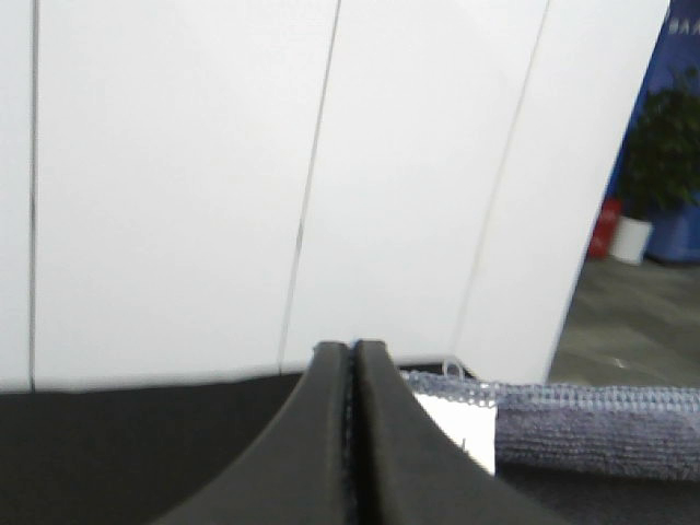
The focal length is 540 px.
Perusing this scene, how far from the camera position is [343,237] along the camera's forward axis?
3.203ft

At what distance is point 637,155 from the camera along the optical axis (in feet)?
12.229

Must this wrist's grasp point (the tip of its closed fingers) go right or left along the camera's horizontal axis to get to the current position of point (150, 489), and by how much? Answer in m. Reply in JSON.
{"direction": "left", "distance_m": 0.255}

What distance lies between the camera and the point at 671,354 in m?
3.231

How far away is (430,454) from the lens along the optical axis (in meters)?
0.075

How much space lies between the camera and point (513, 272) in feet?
3.872

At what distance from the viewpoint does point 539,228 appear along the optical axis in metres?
1.166

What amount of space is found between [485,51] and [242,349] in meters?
0.683

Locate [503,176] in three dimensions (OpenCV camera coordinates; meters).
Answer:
(0.310, -0.123, 1.078)

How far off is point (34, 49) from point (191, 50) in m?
0.196

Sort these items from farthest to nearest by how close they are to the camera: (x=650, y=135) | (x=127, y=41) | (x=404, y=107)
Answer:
(x=650, y=135) → (x=404, y=107) → (x=127, y=41)

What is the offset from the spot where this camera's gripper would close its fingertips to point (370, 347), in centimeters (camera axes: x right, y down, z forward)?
(0.5, -0.9, -0.9)

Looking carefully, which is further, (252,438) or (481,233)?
(481,233)

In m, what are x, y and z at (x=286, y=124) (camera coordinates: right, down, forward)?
(-0.098, -0.182, 0.859)

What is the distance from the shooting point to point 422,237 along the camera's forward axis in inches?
41.37

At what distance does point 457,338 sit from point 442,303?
0.332 feet

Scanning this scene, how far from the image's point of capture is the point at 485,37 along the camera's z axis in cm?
94.5

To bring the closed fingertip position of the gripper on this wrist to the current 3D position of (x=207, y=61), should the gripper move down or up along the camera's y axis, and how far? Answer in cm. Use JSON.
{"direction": "up", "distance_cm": 28.6}

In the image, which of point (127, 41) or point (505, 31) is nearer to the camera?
point (127, 41)

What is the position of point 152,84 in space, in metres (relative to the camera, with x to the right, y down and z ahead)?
(-0.275, -0.216, 0.765)

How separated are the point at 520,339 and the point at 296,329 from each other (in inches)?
22.05

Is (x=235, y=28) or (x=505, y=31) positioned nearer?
(x=235, y=28)

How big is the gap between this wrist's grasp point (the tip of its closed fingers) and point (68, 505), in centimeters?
69.2

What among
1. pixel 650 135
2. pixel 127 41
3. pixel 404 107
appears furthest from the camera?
pixel 650 135

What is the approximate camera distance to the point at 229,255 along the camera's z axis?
35.38 inches

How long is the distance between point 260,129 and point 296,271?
0.854 feet
